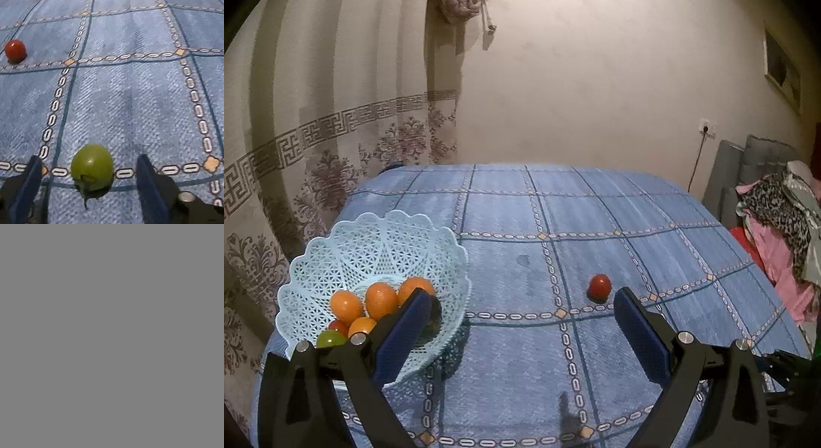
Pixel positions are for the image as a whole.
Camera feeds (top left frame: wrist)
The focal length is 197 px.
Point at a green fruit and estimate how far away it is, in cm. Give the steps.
Pixel: (92, 167)
Edge pixels: (73, 180), (112, 159)
Size in pixels = sqrt((112 - 73)^2 + (180 - 159)^2) = 44 px
True size ≈ 2.8 cm
Depth = focal length * true size / size in pixels = 197 * 2.8 / 44 = 12.5 cm
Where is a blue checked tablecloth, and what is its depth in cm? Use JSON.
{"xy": [123, 95], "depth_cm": 17.6}
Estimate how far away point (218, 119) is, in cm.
13.7
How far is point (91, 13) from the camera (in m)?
0.300
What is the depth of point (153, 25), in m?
0.245
